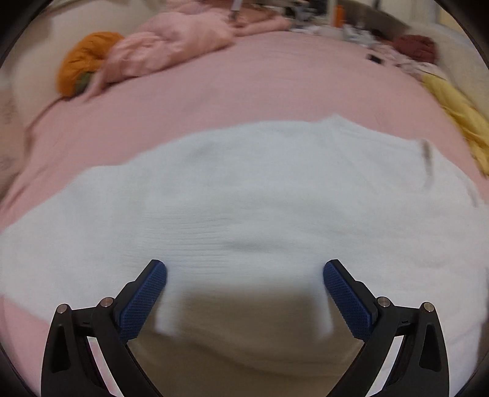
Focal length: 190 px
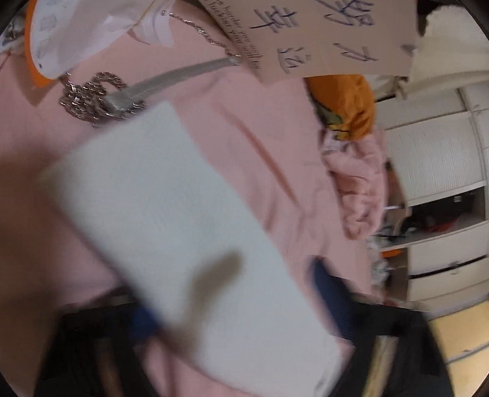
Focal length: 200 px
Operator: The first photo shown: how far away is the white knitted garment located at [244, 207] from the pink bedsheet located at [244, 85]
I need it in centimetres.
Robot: 22.5
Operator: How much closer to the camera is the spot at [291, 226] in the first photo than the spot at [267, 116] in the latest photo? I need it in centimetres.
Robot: 9.7
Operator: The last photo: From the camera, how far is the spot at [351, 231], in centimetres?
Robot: 56.8
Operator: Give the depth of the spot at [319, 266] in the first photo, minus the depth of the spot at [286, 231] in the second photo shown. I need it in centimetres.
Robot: -9.1
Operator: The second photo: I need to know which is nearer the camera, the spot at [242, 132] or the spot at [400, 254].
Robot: spot at [242, 132]
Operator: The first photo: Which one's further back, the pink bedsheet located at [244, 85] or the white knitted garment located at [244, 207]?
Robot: pink bedsheet
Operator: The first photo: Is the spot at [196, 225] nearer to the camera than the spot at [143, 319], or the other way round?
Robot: spot at [143, 319]
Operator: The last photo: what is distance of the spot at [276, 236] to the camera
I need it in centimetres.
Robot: 17.7
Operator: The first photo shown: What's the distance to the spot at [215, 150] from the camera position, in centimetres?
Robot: 15.0
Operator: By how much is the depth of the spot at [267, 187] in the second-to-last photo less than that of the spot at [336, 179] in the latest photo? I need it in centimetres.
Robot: 41.4
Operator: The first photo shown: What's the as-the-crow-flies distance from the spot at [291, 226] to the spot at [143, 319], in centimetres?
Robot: 10.1
